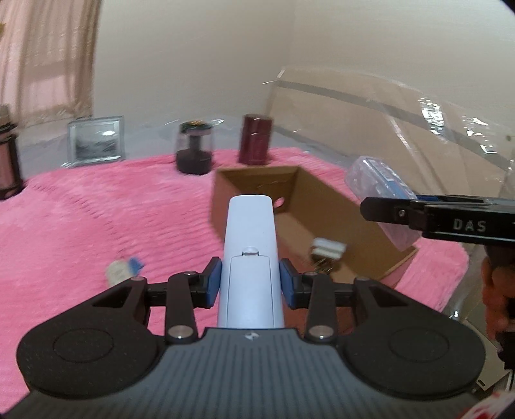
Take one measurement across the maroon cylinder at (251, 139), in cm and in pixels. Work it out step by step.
True size: about 10.9 cm
Edges: (240, 138), (270, 142)
Size in pixels = sqrt((270 - 240)^2 + (142 - 138)^2) = 30 px
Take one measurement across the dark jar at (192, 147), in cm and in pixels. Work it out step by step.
True size: about 12.2 cm
Edges: (175, 147), (213, 148)
Size in pixels = sqrt((213 - 175)^2 + (148 - 147)^2) = 38 px
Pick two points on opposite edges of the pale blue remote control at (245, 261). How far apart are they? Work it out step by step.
True size: about 3.5 cm
Edges: (222, 261), (278, 261)
Size in pixels = 278 - 222 = 56 px
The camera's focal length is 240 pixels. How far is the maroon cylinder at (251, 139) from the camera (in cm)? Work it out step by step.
Depth = focal length * true size / size in pixels = 240 * 10.9 / 30 = 87.2 cm
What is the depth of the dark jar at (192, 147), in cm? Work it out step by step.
Depth = focal length * true size / size in pixels = 240 * 12.2 / 38 = 77.1 cm
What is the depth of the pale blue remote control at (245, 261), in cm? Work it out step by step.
Depth = focal length * true size / size in pixels = 240 * 3.5 / 56 = 15.0 cm
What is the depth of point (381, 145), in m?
1.05
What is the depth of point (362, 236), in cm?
42.2
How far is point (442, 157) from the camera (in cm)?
79.5
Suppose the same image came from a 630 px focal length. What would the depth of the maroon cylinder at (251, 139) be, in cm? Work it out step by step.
Depth = focal length * true size / size in pixels = 630 * 10.9 / 30 = 228.9 cm
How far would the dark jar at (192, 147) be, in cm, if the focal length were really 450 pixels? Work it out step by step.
Depth = focal length * true size / size in pixels = 450 * 12.2 / 38 = 144.5 cm
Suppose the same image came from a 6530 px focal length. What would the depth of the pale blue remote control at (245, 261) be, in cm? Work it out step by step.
Depth = focal length * true size / size in pixels = 6530 * 3.5 / 56 = 408.1 cm
